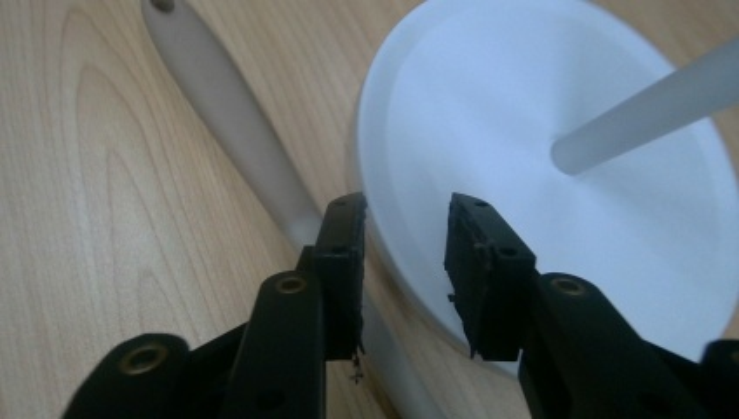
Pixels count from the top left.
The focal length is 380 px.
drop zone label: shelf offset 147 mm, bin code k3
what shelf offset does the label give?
147 mm
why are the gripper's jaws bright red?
they're not red, they're black
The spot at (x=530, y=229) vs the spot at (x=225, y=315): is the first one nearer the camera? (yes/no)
No
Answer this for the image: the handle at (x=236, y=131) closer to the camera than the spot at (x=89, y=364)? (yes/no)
No
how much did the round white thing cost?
can't tell from the photo
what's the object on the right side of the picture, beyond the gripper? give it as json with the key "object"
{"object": "round white disc with a rod sticking up from it"}
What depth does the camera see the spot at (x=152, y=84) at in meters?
0.157 meters
